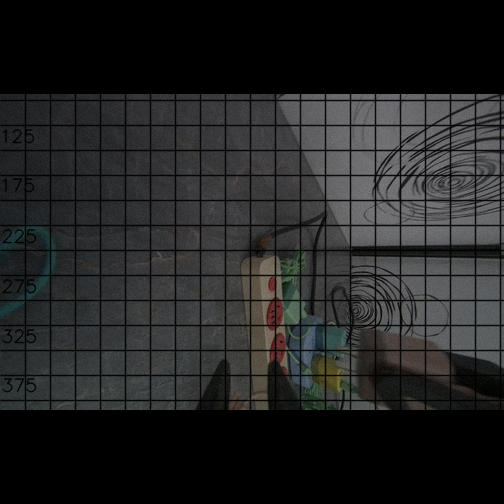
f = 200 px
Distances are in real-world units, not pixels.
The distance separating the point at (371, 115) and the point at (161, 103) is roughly 34.6cm.
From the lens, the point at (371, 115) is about 33.8cm away.
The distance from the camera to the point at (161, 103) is 15.7cm.
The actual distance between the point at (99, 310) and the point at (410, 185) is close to 59.3cm.
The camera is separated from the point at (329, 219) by 51.3cm.
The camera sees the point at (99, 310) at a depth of 12.4cm.
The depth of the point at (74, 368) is 11.4cm.
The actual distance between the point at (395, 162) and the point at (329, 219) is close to 16.8cm.
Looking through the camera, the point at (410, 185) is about 45.3cm away.
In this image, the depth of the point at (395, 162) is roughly 41.1cm.
